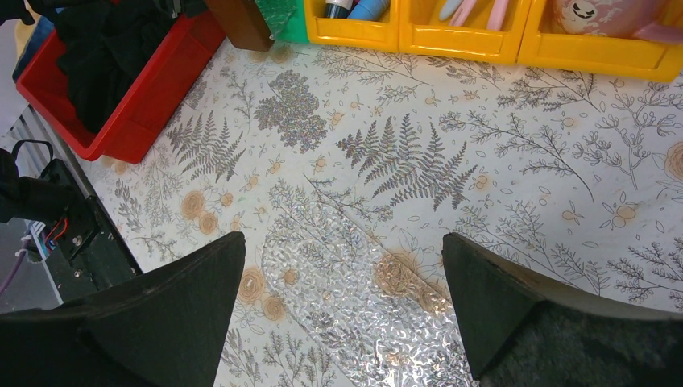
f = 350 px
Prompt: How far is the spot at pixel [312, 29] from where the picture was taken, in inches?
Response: 16.6

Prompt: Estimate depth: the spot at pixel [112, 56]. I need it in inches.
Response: 20.2

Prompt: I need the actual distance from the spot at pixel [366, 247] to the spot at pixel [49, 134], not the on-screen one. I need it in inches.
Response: 26.3

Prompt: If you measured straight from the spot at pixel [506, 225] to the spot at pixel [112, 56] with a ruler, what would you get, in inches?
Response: 22.9

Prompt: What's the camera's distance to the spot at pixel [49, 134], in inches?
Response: 25.5

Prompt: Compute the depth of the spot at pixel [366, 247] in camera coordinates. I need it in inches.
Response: 14.4

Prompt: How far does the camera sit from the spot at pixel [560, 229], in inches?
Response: 12.1

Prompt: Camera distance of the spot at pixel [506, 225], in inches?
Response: 12.7

